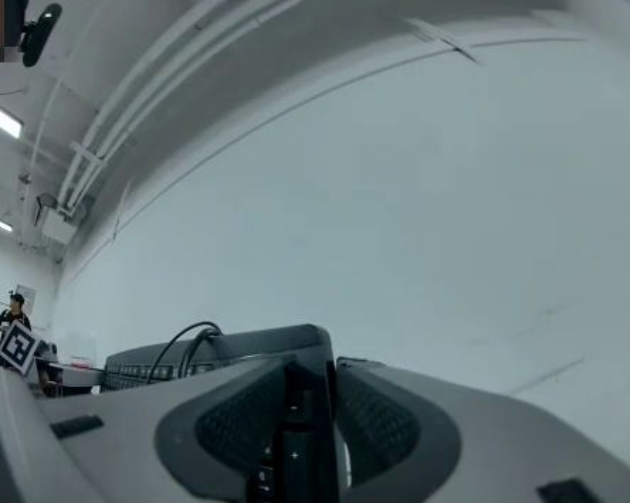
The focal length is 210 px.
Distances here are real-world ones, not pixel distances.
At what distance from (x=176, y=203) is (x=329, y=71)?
3.594 ft

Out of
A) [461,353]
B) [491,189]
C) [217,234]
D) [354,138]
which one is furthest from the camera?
[217,234]

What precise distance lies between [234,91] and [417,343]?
2034 mm

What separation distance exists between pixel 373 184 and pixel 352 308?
0.328m

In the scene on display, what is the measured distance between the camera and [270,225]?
65.2 centimetres

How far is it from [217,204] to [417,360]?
86.3cm

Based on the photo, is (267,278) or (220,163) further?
(220,163)

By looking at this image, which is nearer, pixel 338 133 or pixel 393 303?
pixel 393 303

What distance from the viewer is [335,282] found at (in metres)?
0.495

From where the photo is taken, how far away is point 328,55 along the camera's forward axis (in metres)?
1.060

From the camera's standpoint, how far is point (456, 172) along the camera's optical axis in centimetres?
46.9

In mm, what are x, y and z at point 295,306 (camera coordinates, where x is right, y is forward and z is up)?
(-46, 512, -136)

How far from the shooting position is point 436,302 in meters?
0.389

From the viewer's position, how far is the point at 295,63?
3.948ft

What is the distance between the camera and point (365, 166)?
1.934ft

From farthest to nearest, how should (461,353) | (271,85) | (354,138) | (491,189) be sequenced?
(271,85)
(354,138)
(491,189)
(461,353)

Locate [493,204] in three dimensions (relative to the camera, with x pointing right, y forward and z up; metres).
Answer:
(0.404, 0.404, 0.106)

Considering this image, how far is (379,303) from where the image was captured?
1.430 feet

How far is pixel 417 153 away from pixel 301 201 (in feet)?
1.186

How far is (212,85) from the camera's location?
1.649 m

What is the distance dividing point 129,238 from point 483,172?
6.166ft

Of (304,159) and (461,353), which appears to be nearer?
(461,353)

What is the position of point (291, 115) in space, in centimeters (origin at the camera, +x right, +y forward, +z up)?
(-10.1, 87.1, 61.7)
